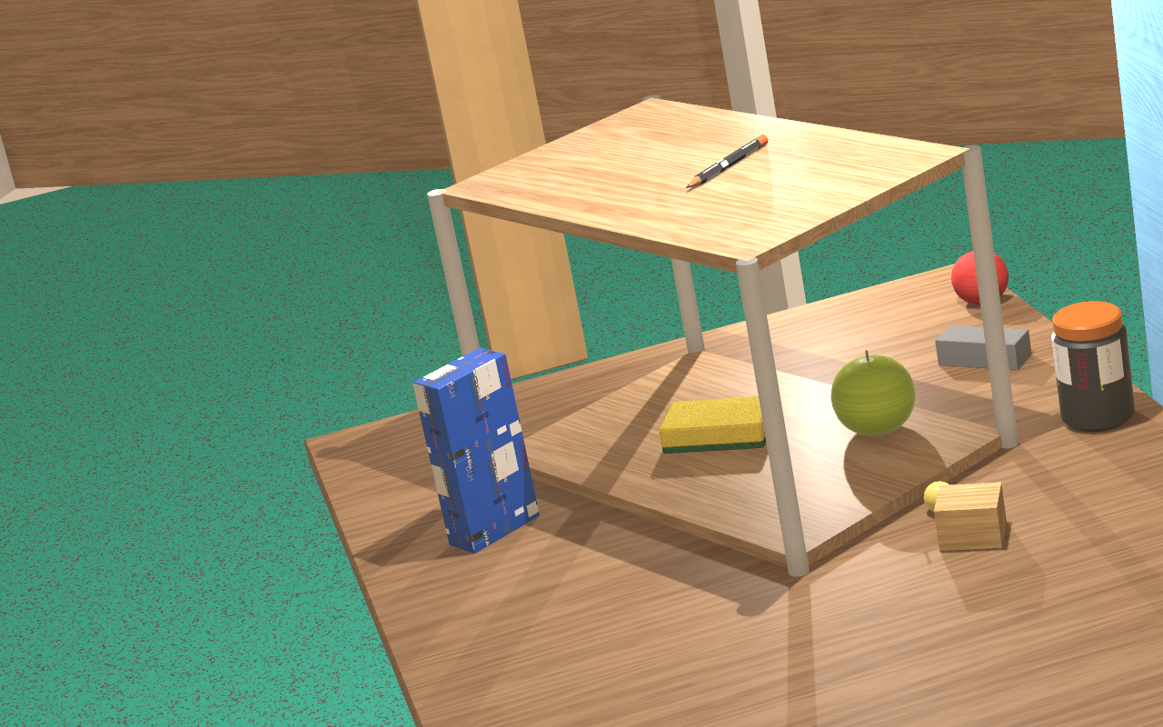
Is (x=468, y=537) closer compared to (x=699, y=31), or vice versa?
(x=468, y=537)

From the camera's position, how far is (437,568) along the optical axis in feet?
7.91

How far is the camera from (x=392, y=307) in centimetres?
555.0

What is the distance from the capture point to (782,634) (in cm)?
217.5

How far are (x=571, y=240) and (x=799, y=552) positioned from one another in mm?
3517

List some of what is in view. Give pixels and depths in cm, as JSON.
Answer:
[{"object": "block", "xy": [972, 347], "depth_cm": 260.1}, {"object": "box", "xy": [476, 449], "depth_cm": 240.4}]

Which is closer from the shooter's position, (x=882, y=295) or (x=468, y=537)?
(x=468, y=537)

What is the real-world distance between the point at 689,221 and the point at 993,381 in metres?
0.35

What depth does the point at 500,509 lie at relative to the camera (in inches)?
95.99

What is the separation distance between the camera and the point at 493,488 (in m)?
2.43

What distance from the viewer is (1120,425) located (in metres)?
2.42

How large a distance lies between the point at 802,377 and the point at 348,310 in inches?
120.00

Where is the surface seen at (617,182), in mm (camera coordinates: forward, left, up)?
(2414, -34, 173)

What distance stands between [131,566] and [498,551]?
228.0 cm

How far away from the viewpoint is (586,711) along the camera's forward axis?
211.7 cm

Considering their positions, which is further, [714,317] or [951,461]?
[714,317]

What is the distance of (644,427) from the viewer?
2590 millimetres

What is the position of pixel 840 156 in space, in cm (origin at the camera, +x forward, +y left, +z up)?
(236.3, -24.2, 19.3)
